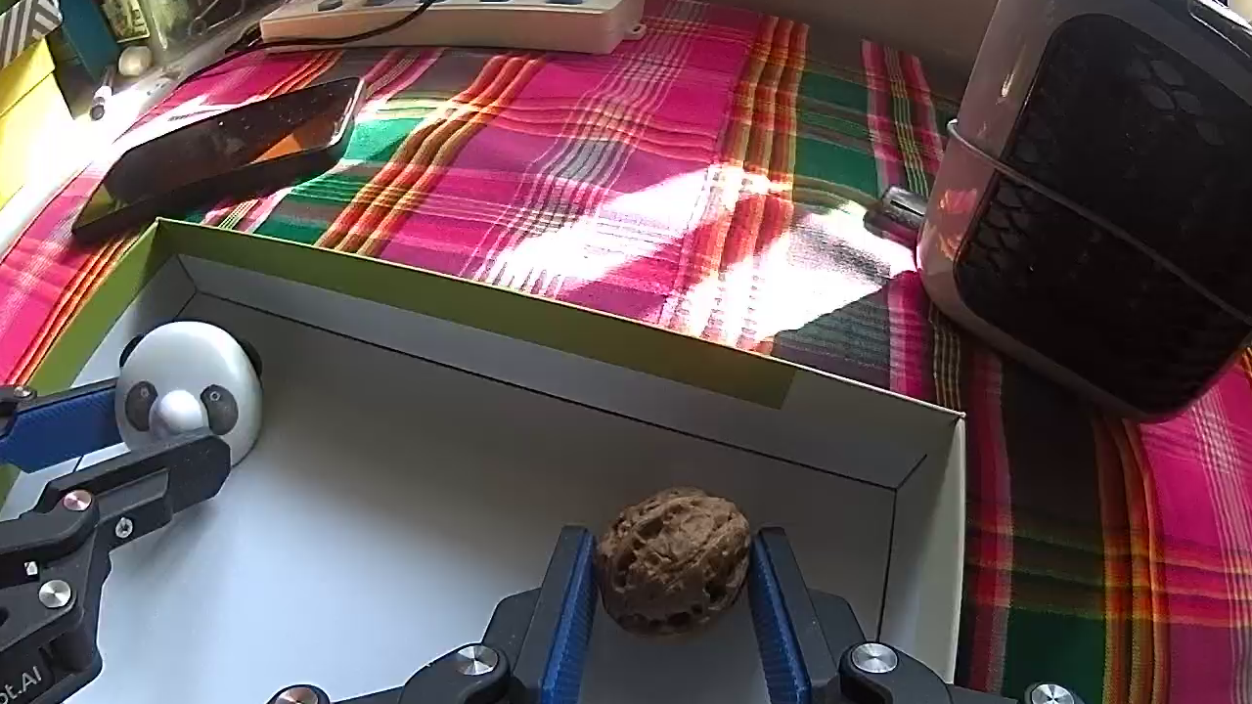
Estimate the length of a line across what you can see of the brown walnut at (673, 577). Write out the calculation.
Real size: about 2.7 cm
Opposite edges: (673, 488), (673, 633)
Size in pixels = 633 - 488 = 145 px
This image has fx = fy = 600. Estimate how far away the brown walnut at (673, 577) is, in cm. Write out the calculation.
Distance from the camera = focal length * real size / size in pixels = 600 * 2.7 / 145 = 11.2 cm
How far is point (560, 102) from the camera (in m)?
0.241
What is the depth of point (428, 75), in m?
0.258
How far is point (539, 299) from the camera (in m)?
0.124
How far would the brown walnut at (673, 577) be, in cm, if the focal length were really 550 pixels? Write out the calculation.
Distance from the camera = focal length * real size / size in pixels = 550 * 2.7 / 145 = 10.2 cm
